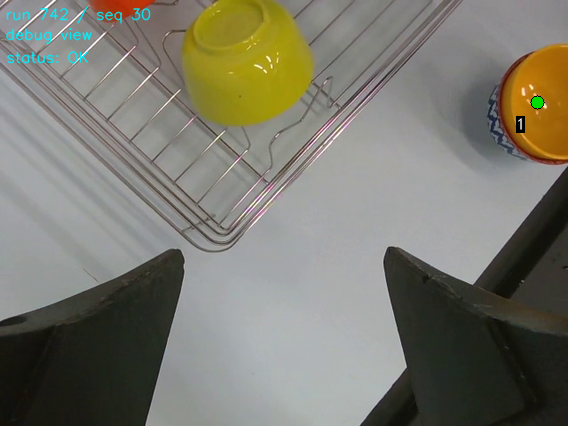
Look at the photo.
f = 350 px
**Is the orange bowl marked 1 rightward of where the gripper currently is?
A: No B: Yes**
B: Yes

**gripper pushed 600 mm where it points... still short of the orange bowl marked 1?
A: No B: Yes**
A: No

